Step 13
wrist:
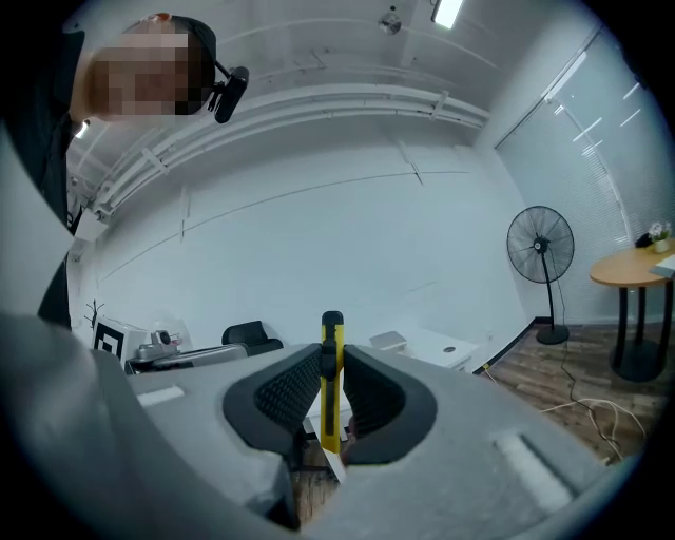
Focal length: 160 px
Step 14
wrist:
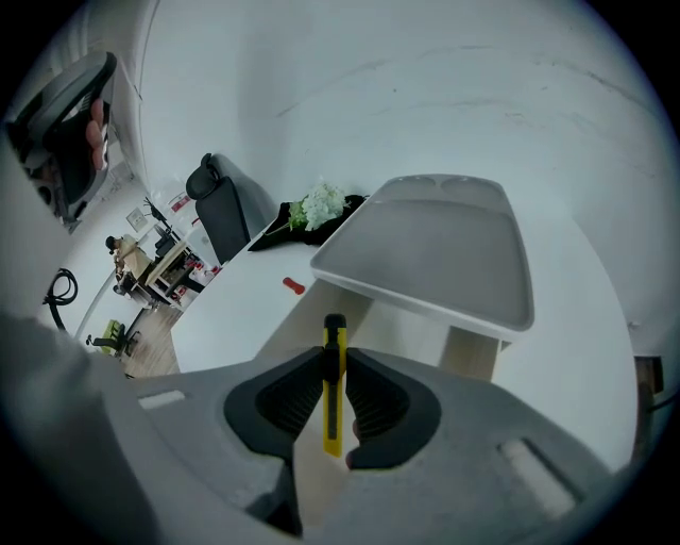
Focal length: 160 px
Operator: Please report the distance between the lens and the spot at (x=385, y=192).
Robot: 248 mm
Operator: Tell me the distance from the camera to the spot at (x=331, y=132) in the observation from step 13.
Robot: 1471 mm
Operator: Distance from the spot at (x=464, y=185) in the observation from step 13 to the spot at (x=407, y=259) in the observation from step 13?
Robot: 1251 mm
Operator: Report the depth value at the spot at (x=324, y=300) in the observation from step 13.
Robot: 1164 mm
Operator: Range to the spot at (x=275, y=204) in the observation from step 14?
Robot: 632 mm
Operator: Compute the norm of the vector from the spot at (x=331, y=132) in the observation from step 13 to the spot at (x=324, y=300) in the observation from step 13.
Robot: 1775 mm
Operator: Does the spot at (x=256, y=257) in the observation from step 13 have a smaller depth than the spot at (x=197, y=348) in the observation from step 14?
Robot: no
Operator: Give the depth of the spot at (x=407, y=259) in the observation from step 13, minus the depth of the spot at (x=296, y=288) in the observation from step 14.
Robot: 933 mm
